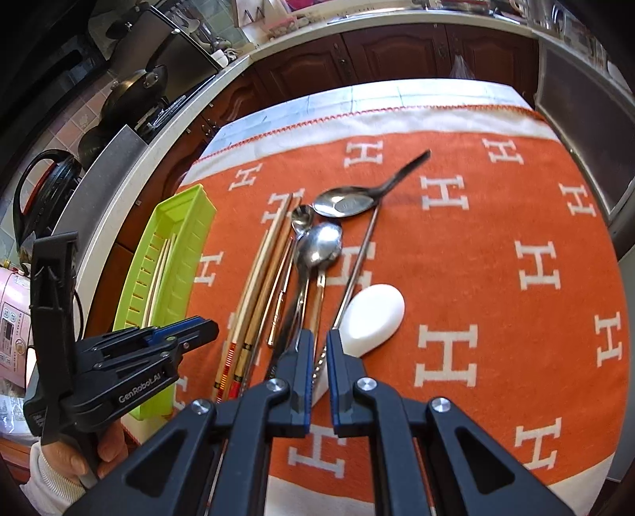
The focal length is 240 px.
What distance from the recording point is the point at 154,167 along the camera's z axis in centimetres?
39.1

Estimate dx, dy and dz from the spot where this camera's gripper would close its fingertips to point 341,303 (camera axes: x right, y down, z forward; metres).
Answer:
(0.017, -0.014, 0.057)

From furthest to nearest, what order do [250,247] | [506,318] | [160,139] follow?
[160,139] → [250,247] → [506,318]

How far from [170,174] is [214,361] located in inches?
18.32

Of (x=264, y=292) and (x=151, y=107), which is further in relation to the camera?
(x=151, y=107)

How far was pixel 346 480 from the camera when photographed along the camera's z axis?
129 mm

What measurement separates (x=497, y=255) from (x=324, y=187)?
188 millimetres

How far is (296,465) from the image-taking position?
0.478 ft

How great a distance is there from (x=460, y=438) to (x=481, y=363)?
0.11 m

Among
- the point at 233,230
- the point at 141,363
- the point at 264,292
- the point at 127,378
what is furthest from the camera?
the point at 233,230

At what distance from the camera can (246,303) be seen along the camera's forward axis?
8.72 inches

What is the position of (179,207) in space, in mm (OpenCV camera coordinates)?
(-215, -102, 321)

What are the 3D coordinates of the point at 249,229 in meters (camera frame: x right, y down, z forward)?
(-0.079, -0.051, 0.271)

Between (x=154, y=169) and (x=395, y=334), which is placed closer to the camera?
(x=395, y=334)

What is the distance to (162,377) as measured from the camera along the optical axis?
111mm

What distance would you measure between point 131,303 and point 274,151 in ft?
1.01

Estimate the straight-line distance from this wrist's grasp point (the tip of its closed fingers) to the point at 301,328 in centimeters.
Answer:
6.1

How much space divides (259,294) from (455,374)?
0.604 ft

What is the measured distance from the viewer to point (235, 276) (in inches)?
9.80

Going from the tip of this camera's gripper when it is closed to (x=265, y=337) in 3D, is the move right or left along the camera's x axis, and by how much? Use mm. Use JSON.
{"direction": "left", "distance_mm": 48}

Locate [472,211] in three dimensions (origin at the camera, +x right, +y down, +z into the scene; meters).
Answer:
(0.140, -0.056, 0.183)

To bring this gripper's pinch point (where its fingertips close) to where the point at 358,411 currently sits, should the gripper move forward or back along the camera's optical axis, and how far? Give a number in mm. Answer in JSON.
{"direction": "back", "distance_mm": 59}

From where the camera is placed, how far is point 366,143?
0.27 m

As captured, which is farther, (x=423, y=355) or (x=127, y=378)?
(x=423, y=355)

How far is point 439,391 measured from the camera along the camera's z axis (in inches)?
5.47

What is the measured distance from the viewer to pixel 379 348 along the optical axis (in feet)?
0.55

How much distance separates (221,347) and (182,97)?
857mm
